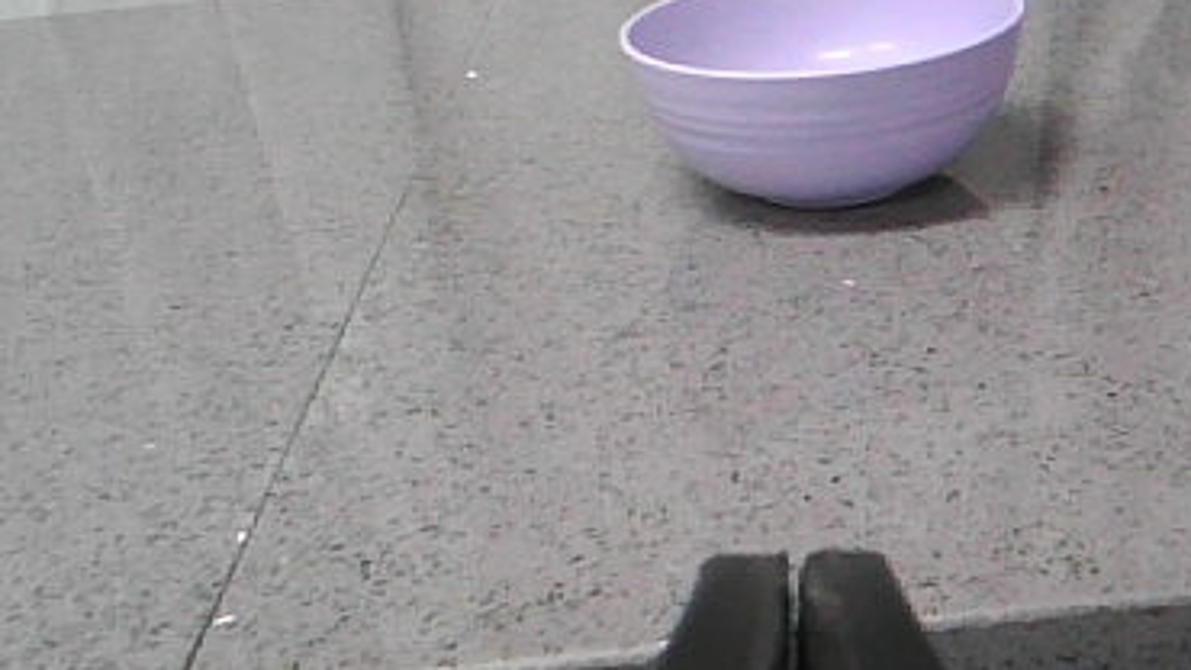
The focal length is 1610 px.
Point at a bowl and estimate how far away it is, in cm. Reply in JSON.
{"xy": [815, 88], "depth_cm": 46.8}
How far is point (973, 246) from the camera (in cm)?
48.8
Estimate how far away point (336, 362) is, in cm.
45.0
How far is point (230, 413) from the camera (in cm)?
42.8
